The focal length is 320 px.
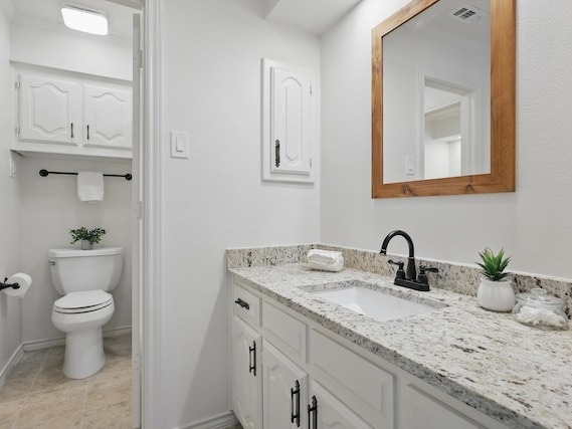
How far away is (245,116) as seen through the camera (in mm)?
1671

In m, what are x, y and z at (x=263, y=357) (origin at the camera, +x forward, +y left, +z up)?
(1.25, 0.09, -0.56)

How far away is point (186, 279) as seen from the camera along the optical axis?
1529mm

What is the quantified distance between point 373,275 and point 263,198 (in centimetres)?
69

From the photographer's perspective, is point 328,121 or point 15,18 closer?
point 328,121

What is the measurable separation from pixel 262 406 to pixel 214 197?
0.95m

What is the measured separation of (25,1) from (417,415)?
3072 millimetres

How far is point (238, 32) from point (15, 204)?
2078mm

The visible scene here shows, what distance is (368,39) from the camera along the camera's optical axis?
1.55 meters

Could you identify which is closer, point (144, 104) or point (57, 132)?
point (144, 104)

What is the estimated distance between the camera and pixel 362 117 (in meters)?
1.59

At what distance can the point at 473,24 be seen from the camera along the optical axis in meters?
1.10

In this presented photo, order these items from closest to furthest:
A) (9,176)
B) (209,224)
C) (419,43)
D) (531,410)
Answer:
(531,410)
(419,43)
(209,224)
(9,176)

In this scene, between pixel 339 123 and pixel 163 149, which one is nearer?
pixel 163 149

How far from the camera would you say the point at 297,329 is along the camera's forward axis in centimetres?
103

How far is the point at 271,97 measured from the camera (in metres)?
1.72

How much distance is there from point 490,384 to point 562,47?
3.06 feet

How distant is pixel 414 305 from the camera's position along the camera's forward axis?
3.62 feet

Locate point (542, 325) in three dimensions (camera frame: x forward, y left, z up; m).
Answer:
(0.78, -0.64, -0.27)

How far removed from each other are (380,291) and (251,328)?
1.86ft

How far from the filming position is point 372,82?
152cm

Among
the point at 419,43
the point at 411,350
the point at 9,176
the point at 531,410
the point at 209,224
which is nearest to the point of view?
the point at 531,410

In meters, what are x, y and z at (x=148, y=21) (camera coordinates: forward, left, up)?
(1.45, 0.63, 0.88)
